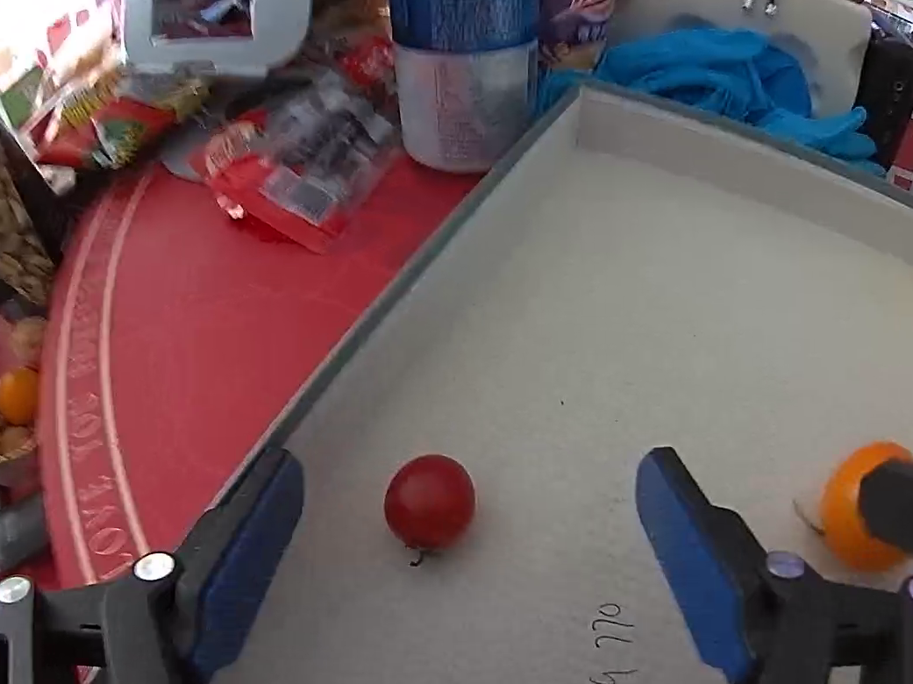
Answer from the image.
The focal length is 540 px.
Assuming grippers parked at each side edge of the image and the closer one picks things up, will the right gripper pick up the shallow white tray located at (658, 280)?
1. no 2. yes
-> 2
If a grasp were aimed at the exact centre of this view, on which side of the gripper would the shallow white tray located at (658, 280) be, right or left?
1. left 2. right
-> 2
